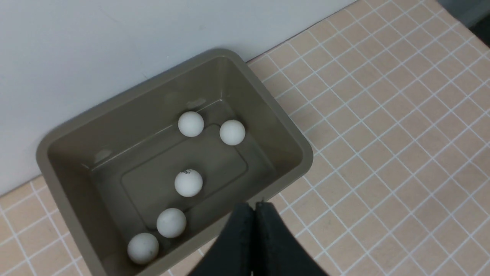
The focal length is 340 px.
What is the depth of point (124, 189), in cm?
51.3
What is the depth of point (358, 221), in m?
0.518
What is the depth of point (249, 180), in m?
0.531
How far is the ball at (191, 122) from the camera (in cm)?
53.0
